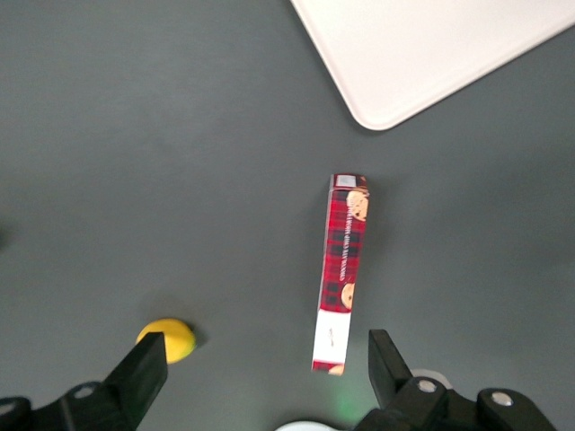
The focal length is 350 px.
**Question:** Is the tray near (422, 53) still farther away than 13 centimetres along the line the tool tip is pointing? Yes or no?
**Answer:** Yes.

**Question:** Find the gripper displacement, left-right and up-down in the camera view, that aligns it with the tray near (422, 53). [cm] Use signs: + is right and down.
**Answer:** (+16.4, -20.0)

**Question:** Would you need to slide right to line up with the red cookie box near (342, 270)? Yes or no?
**Answer:** Yes.

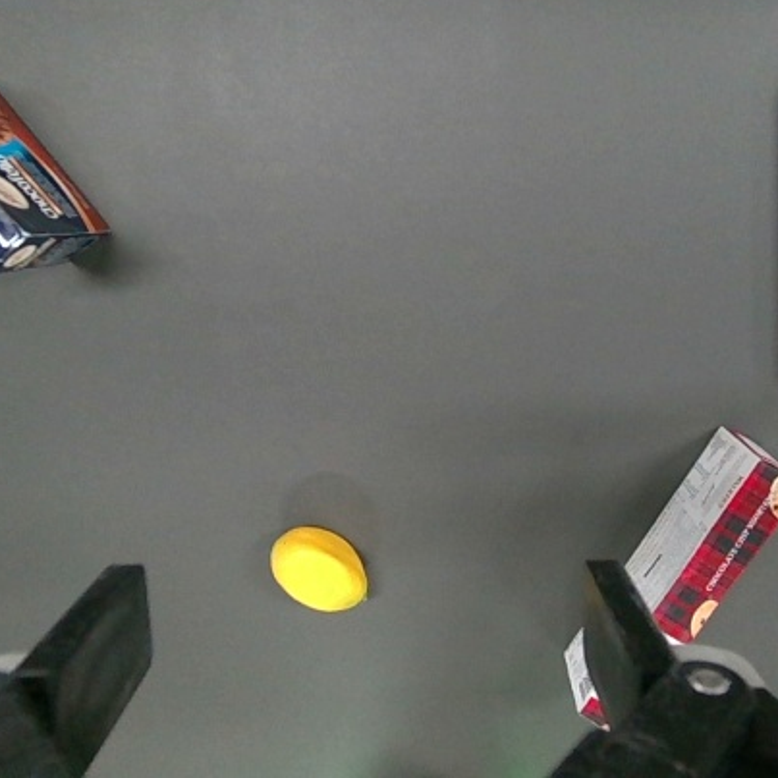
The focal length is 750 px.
**Question:** Is the box near (715, 549) still farther away than 20 centimetres along the line the tool tip is pointing? Yes or no?
**Answer:** Yes.

**Question:** Would you need to slide right to line up with the box near (715, 549)? Yes or no?
**Answer:** Yes.

